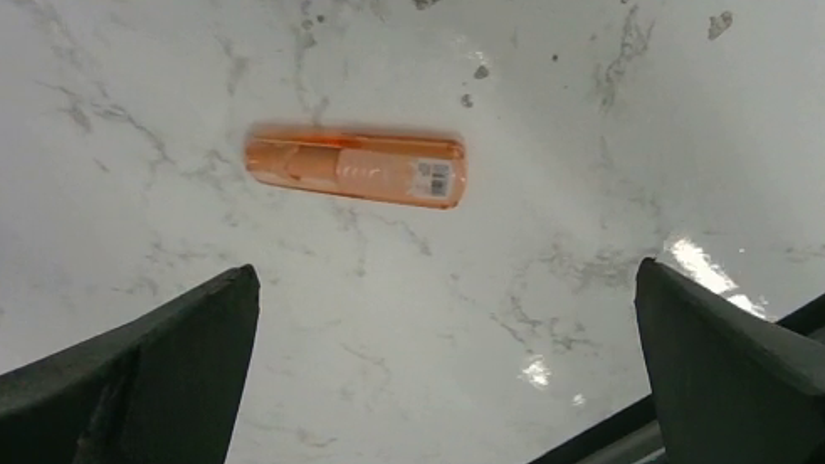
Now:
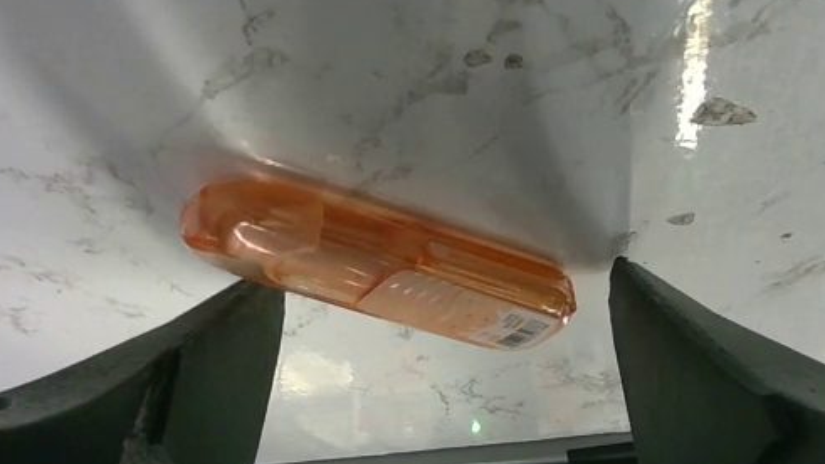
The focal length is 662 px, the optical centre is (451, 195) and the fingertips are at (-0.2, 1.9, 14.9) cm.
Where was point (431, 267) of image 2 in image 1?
[360, 145]
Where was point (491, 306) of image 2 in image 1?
[403, 160]
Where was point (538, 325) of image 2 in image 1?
[441, 167]
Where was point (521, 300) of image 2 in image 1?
[423, 153]
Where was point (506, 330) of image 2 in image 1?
[426, 178]
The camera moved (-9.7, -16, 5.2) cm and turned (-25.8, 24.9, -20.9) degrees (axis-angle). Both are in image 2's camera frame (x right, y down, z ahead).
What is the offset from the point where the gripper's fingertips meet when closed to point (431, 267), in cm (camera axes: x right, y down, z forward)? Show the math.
Same point in image 1: (360, 145)
Lens distortion: small
Corrected for the turn = (360, 145) rotated by (25.8, -24.9, 20.9) degrees = (81, -341)
Shift in y = -341 - 267 = -608 px
Pixels from centre = -341 - 195 = -536 px
Depth = (focal length · move down - pixels from centre · move ahead) / shift = (662 · (-16) - (-536) · 5.2) / (-608) = (-10592 - (-2787.2)) / (-608) = -7804.8 / (-608) = 12.8 cm
Right of the camera = (x - centre x) · depth / focal length = (431 - 451) · 12.8 / 662 = -0.4 cm
Down from the camera = (y - centre y) · depth / focal length = (267 - 195) · 12.8 / 662 = 1.4 cm
Offset = (right, down, depth) - fingertips = (-0.4, 1.4, 12.8) - (-0.2, 1.9, 14.9) = (-0.2, -0.5, -2.1) cm
Is that point where the fingertips would close? no
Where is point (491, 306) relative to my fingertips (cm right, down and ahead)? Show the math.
Same point in image 1: (403, 160)
Lens distortion: small
Corrected for the turn = (403, 160) rotated by (25.8, -24.9, 20.9) degrees = (140, -284)
Shift in y = -284 - 306 = -590 px
Pixels from centre = -284 - 195 = -479 px
Depth = (focal length · move down - pixels from centre · move ahead) / shift = (662 · (-16) - (-479) · 5.2) / (-590) = (-10592 - (-2490.8)) / (-590) = -8101.2 / (-590) = 13.7 cm
Right of the camera = (x - centre x) · depth / focal length = (491 - 451) · 13.7 / 662 = 0.8 cm
Down from the camera = (y - centre y) · depth / focal length = (306 - 195) · 13.7 / 662 = 2.3 cm
Offset = (right, down, depth) - fingertips = (0.8, 2.3, 13.7) - (-0.2, 1.9, 14.9) = (1.0, 0.4, -1.2) cm
Is that point where the fingertips would close? yes
